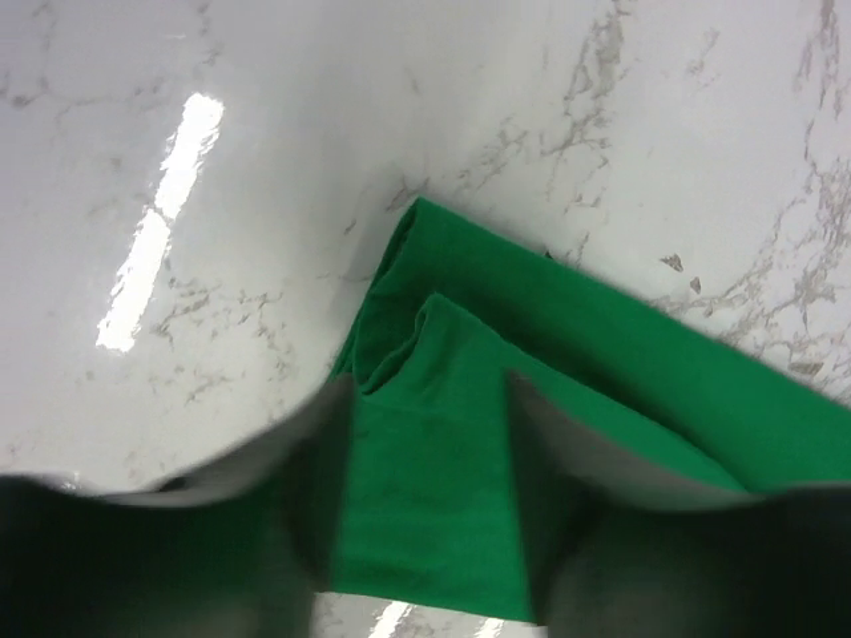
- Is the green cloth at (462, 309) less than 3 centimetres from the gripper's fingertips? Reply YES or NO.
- NO
